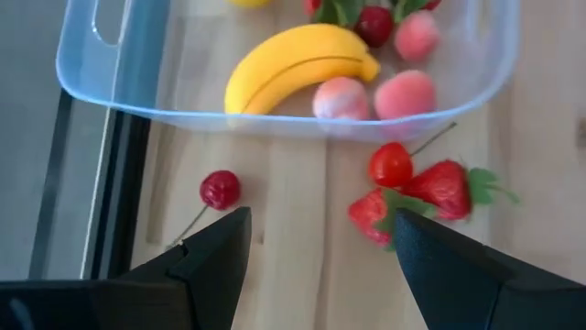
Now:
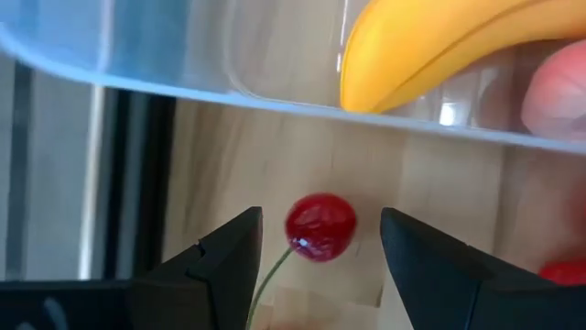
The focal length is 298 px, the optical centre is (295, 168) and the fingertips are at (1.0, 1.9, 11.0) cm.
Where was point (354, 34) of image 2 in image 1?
[230, 79]
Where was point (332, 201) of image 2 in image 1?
[225, 174]
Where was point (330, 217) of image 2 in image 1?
[223, 183]
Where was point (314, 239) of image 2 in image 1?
[214, 195]
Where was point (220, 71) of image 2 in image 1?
[171, 103]
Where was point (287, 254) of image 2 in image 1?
[205, 208]
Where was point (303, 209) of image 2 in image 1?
[209, 180]
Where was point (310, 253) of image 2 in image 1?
[213, 204]
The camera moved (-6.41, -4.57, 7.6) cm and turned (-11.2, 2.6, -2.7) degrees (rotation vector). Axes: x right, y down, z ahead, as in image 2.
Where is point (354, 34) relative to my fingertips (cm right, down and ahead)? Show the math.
Match in image 1: (230, 79)
Lens distortion: small
Corrected for the turn = (230, 79) rotated by (11.2, -2.6, 2.7) degrees = (216, 5)
Shift in x = 216 - 354 = -138 px
Pixels from centre = 216 - 295 = -79 px
Depth = (focal length * move right - pixels from centre * move ahead) / shift = (298 * (-6.41) - (-79) * 7.6) / (-138) = (-1910.18 - (-600.4)) / (-138) = -1309.78 / (-138) = 9.5 cm
Right of the camera = (x - centre x) * depth / focal length = (354 - 295) * 9.5 / 298 = 1.9 cm
Down from the camera = (y - centre y) * depth / focal length = (34 - 168) * 9.5 / 298 = -4.3 cm
From the fingertips = (right, down, depth) - fingertips = (1.9, -4.3, 9.5) - (1.0, 1.9, 11.0) = (0.9, -6.2, -1.5) cm
Between the fingers? no
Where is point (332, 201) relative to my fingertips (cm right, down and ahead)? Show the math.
Match in image 1: (225, 174)
Lens distortion: small
Corrected for the turn = (225, 174) rotated by (11.2, -2.6, 2.7) degrees = (210, 111)
Shift in x = 210 - 332 = -122 px
Pixels from centre = 210 - 295 = -85 px
Depth = (focal length * move right - pixels from centre * move ahead) / shift = (298 * (-6.41) - (-85) * 7.6) / (-122) = (-1910.18 - (-646)) / (-122) = -1264.18 / (-122) = 10.4 cm
Right of the camera = (x - centre x) * depth / focal length = (332 - 295) * 10.4 / 298 = 1.3 cm
Down from the camera = (y - centre y) * depth / focal length = (201 - 168) * 10.4 / 298 = 1.2 cm
From the fingertips = (right, down, depth) - fingertips = (1.3, 1.2, 10.4) - (1.0, 1.9, 11.0) = (0.3, -0.7, -0.6) cm
Between the fingers? yes
